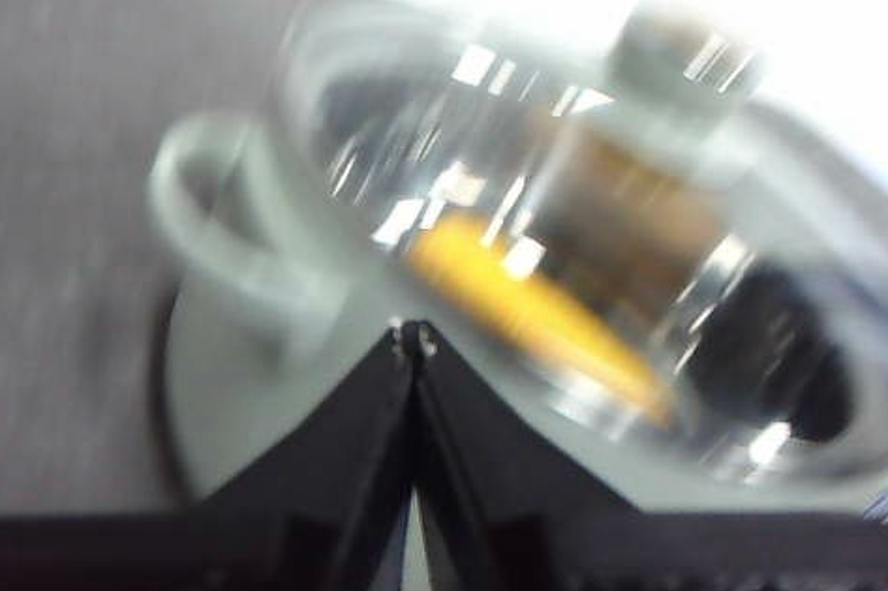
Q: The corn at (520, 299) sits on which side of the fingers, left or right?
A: Right.
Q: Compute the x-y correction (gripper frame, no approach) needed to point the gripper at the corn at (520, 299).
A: Right: 4.0 cm, down: 8.1 cm.
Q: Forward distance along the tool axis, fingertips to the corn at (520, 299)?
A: 16.5 cm.
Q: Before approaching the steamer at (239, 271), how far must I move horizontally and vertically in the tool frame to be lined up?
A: Left: 4.2 cm, down: 2.3 cm.
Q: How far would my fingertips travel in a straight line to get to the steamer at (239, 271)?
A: 8.7 cm.
